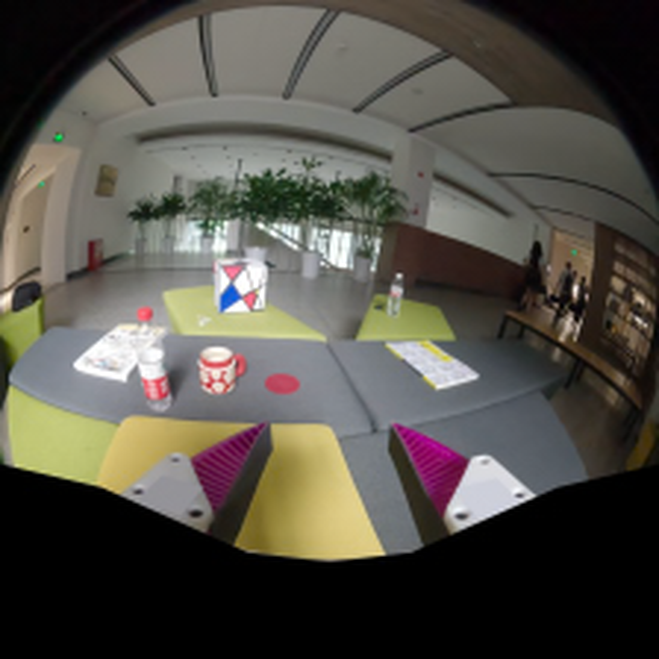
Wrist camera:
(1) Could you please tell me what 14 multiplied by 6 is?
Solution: It is 84.
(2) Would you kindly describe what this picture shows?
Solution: A fisheye view shows a gripper with two magenta-lined fingers in front of grey, yellow and green padded surfaces holding a mug, bottles and printed papers, with plants and a few people in the spacious room beyond.
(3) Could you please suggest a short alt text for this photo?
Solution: A wide-angle view of a gripper facing padded seats with assorted objects on them in a bright indoor lobby.
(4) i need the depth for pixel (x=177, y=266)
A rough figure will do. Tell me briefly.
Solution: The camera is 3866mm from pixel (x=177, y=266).
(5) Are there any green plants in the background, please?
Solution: Yes, there is a row of leafy green plants in the background.
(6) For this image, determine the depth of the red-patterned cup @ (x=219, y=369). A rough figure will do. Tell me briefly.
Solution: It's roughly 537mm from the lens.
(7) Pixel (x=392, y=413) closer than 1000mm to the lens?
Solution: Yes
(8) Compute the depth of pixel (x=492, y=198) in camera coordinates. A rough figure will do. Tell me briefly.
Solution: 5751mm, roughly.
